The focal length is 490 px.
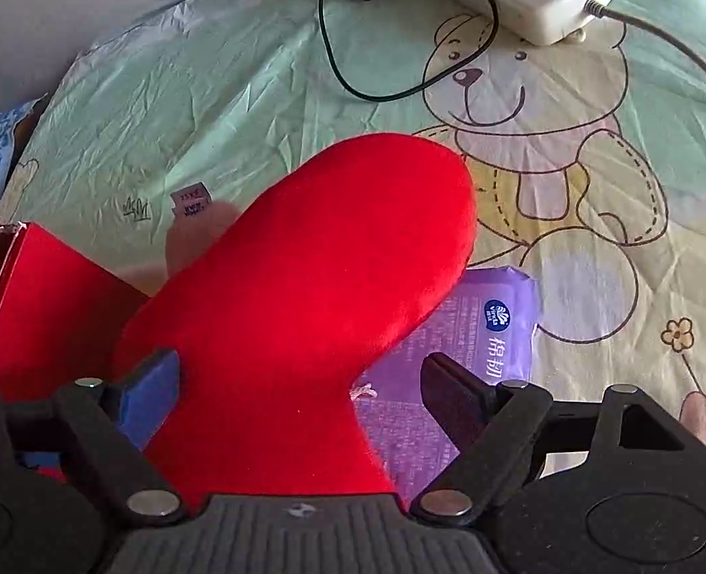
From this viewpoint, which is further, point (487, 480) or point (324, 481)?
point (324, 481)

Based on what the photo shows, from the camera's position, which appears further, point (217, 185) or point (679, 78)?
point (217, 185)

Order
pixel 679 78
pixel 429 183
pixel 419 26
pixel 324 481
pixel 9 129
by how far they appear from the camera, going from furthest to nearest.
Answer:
pixel 9 129 > pixel 419 26 > pixel 679 78 > pixel 429 183 > pixel 324 481

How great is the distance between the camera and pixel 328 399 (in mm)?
127

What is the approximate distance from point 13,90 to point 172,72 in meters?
0.502

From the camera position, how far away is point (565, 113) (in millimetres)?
271

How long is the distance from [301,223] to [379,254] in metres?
0.026

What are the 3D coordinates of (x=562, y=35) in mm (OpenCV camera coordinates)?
(144, -161, 281)

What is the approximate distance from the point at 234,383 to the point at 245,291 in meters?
0.025

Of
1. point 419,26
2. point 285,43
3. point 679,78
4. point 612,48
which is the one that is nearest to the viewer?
point 679,78

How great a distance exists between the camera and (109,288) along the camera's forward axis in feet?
0.905

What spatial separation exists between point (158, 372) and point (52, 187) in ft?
1.465

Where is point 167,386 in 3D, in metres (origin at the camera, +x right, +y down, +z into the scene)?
(-0.045, 0.025, 0.117)

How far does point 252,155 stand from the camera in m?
0.354

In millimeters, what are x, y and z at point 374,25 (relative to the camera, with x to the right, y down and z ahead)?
(21, -208, 362)

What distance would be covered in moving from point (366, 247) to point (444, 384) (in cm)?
5.6

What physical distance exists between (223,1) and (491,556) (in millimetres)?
547

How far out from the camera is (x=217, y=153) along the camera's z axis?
36.9 centimetres

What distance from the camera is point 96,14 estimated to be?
522 millimetres

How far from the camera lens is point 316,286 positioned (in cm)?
14.1

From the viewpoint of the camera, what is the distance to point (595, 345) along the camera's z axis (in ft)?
0.725

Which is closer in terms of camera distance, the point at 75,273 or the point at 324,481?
the point at 324,481

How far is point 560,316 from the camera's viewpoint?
0.764ft
